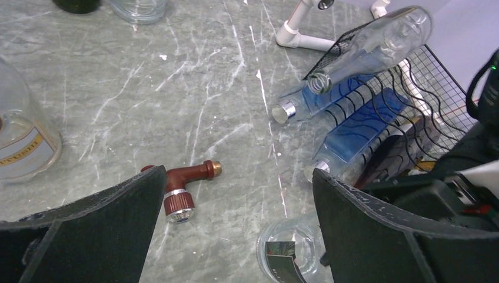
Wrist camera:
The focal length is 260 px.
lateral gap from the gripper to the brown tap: Left by 8.3 centimetres.
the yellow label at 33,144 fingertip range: 23.3 centimetres.
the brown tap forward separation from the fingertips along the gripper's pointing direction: 6.3 centimetres.
